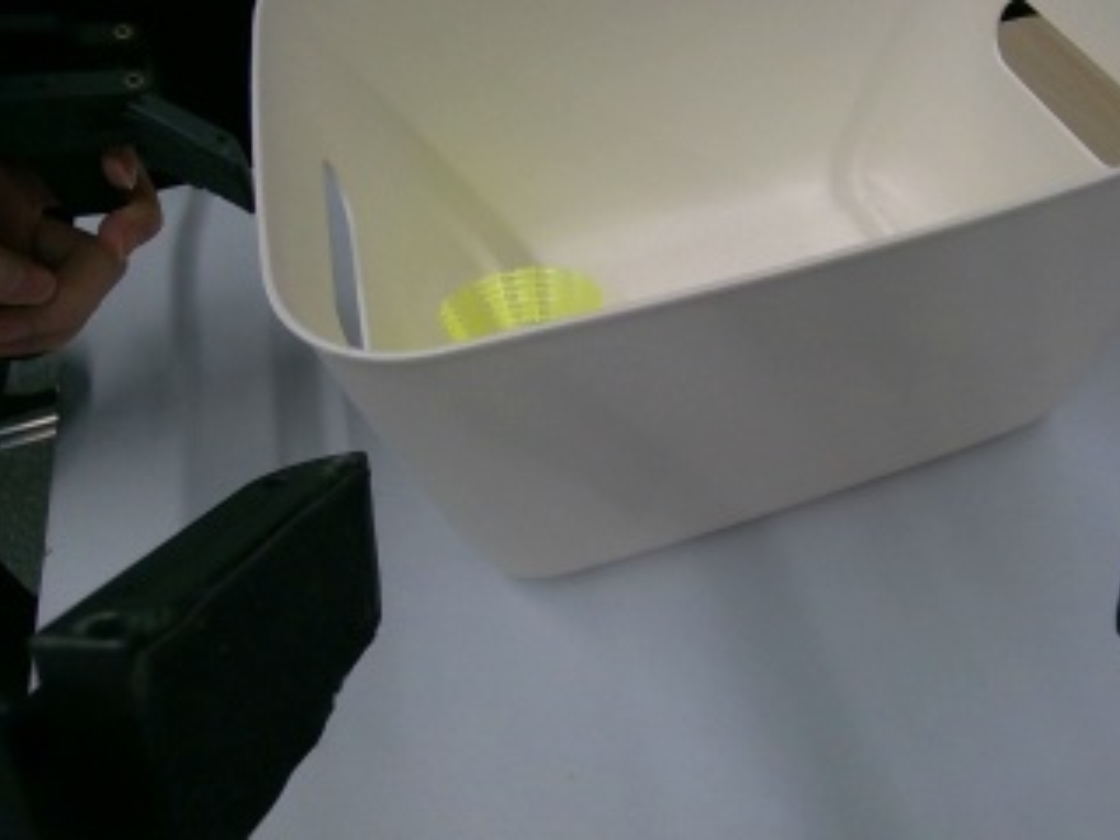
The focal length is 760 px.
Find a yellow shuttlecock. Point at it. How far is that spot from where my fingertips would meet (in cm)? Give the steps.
Where the fingertips would meet: pixel (731, 464), depth: about 11.2 cm
Yellow shuttlecock: pixel (530, 295), depth: about 28.2 cm
Ahead = object depth - fingertip depth = 28.2 - 11.2 = 17.0 cm
Right of the fingertips: about -6.1 cm
Down from the fingertips: about -5.2 cm
Straight-line distance = sqrt(ahead^2 + right^2 + down^2) = sqrt(17.0^2 + (-6.1)^2 + (-5.2)^2) = 18.8 cm
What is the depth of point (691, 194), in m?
0.362
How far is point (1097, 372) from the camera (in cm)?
32.3
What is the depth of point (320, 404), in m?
0.328
